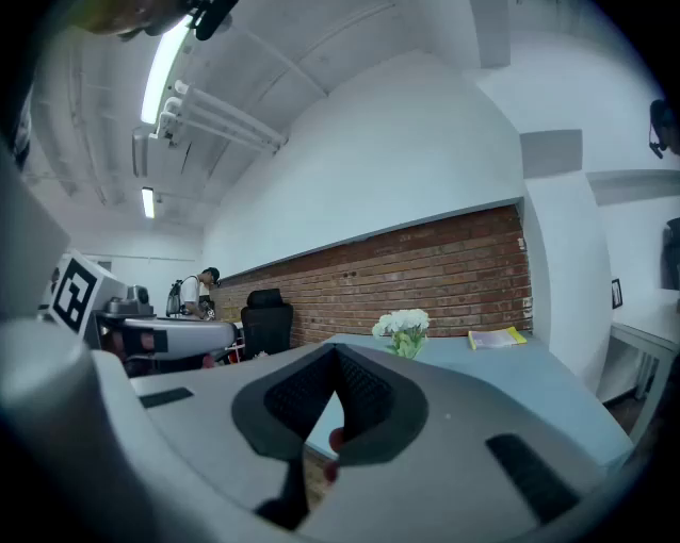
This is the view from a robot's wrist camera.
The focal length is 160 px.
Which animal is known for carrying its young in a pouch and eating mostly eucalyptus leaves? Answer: The koala
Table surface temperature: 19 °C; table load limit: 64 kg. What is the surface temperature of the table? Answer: 19 °C
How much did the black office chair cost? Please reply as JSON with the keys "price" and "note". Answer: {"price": null, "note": "The photo can't show what the chair cost."}
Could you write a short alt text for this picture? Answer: A wide fisheye view past a gripper shows a bouquet on a light blue table beside a brick wall.
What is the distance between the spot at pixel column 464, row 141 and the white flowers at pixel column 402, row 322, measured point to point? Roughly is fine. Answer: 1005mm
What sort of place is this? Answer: An indoor room like an office or workshop
